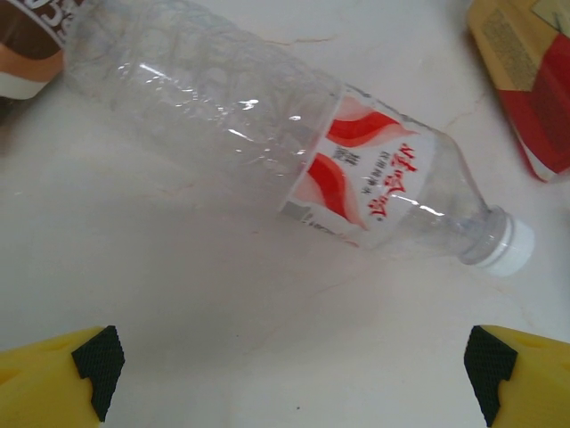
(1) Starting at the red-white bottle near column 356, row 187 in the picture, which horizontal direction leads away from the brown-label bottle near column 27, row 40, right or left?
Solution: right
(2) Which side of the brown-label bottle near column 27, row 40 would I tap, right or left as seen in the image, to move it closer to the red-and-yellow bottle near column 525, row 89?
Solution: left
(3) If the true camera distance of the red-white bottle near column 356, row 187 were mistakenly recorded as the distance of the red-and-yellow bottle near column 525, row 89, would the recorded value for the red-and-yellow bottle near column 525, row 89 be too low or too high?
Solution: too low
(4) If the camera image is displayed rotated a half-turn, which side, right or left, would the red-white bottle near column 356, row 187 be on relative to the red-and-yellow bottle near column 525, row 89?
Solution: right
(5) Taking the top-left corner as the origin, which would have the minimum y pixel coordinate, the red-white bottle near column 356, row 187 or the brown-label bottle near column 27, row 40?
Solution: the brown-label bottle
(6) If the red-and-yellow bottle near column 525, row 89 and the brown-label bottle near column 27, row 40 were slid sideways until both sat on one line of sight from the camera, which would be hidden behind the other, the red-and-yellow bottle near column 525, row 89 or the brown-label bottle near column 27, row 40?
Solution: the red-and-yellow bottle
